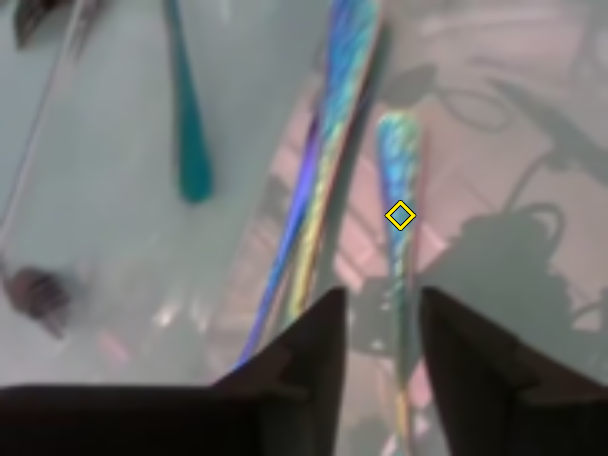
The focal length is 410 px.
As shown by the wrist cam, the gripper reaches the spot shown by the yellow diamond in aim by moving up.
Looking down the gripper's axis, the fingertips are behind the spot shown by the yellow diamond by 4 centimeters.
